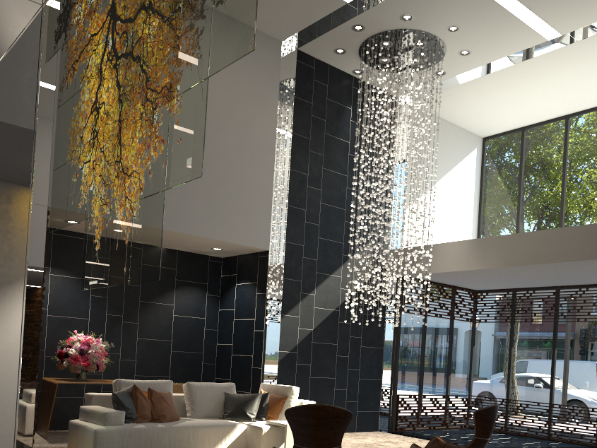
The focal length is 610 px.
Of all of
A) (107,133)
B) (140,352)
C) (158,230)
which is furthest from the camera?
(140,352)

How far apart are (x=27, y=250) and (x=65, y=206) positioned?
2634 millimetres

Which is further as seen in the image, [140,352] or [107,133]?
[140,352]

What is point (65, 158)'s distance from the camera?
18.2 ft

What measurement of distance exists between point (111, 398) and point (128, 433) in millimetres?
456

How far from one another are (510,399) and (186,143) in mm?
9521

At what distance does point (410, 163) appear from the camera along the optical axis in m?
11.5

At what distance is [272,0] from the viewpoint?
29.1 feet

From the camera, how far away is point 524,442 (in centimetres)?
992

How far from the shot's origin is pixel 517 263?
9.26 metres

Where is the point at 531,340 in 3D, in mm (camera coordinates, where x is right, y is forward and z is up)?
(4377, 11234, -2168)

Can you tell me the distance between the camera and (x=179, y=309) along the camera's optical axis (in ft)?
31.3

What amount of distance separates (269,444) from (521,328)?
6698 millimetres

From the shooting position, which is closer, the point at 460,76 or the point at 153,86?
the point at 153,86

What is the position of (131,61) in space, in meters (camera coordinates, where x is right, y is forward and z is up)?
(-1.19, 4.66, 1.12)

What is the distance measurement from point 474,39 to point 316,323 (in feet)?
15.5

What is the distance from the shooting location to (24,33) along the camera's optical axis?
3.04 meters

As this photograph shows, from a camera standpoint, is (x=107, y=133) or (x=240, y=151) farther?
(x=240, y=151)

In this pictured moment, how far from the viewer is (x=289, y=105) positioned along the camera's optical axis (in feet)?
32.3

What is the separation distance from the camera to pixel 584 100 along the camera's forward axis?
36.6 ft

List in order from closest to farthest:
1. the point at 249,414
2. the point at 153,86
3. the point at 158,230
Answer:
the point at 158,230 < the point at 153,86 < the point at 249,414

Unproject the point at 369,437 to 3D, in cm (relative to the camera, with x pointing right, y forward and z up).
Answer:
(116, 938, -340)

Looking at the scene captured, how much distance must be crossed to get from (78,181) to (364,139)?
6.43 m
